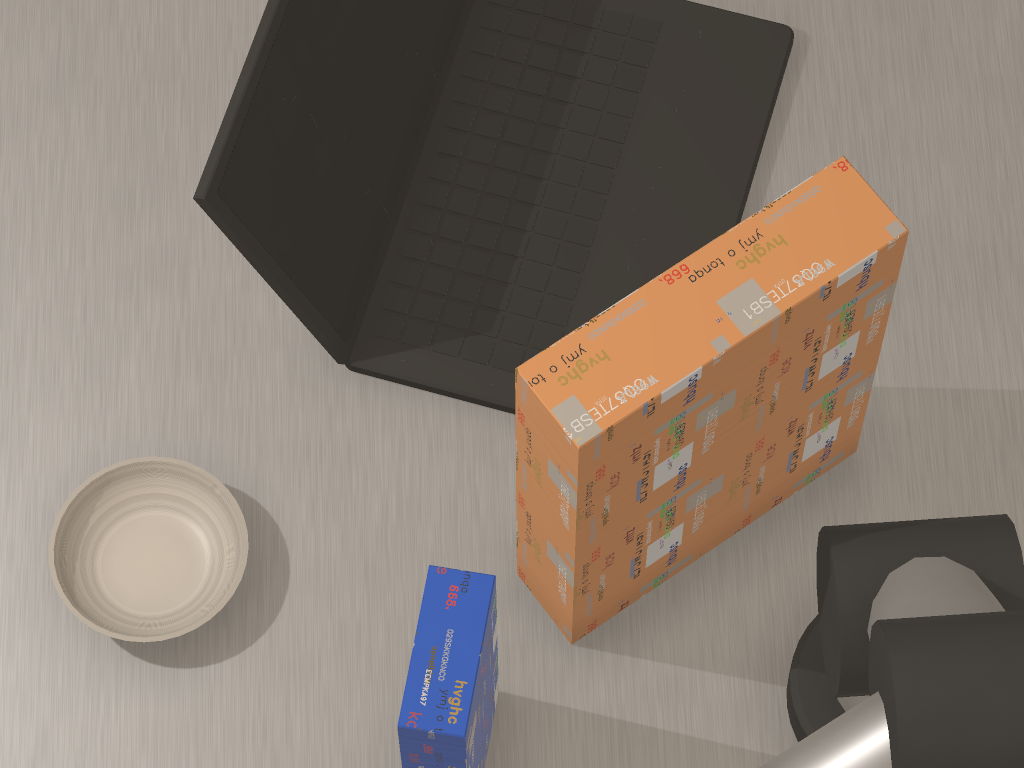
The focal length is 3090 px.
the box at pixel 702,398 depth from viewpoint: 1.61 metres
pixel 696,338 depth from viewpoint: 1.58 metres
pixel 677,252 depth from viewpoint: 1.91 metres
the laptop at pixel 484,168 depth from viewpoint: 1.93 metres
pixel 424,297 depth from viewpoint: 1.89 metres
